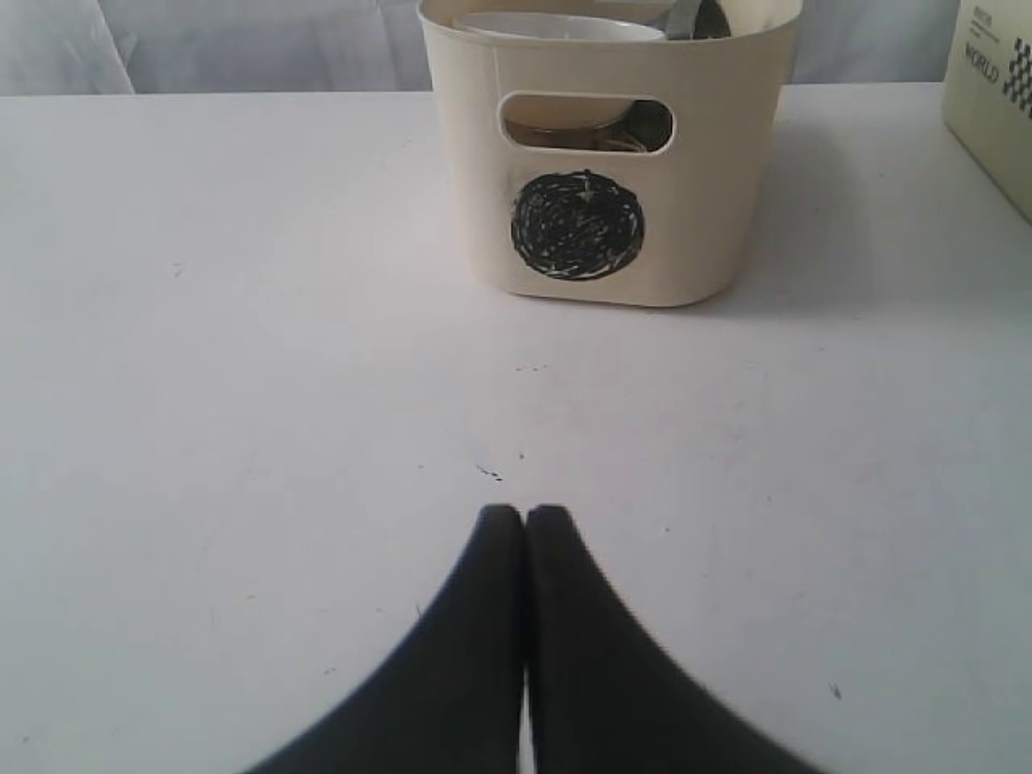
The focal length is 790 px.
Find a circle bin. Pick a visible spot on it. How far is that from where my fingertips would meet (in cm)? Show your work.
Where the fingertips would meet: pixel (524, 563), depth ≈ 12.0 cm
Circle bin: pixel (642, 229), depth ≈ 38.4 cm
Ahead = object depth - fingertip depth = 38.4 - 12.0 = 26.4 cm
Right of the fingertips ≈ 6.1 cm
Down from the fingertips ≈ -9.1 cm
Total distance = √(ahead² + right² + down²) = √(26.4² + 6.1² + (-9.1)²) = 28.6 cm
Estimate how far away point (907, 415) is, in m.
0.35
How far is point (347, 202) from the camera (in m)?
0.54
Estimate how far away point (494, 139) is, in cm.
37.0
